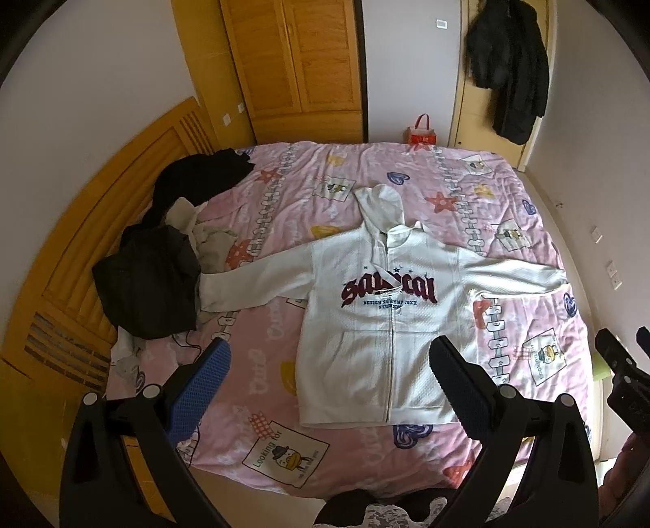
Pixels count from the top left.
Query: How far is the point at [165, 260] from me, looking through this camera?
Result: approx. 81.4 cm
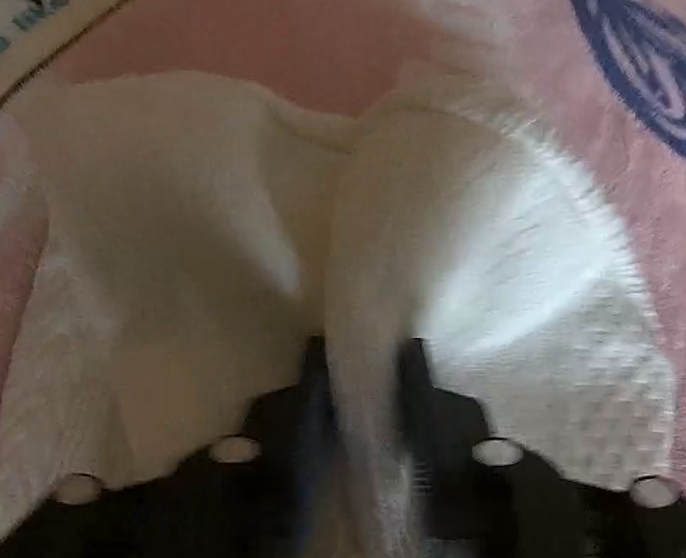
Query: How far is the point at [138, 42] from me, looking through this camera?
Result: approx. 15.5 cm
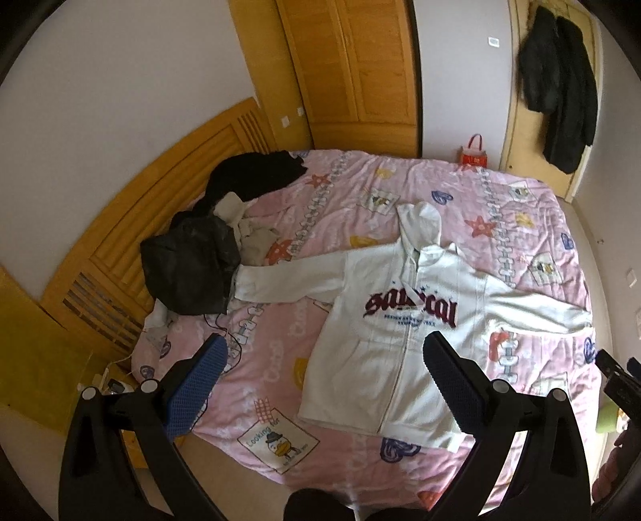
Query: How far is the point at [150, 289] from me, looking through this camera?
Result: approx. 101.1 cm
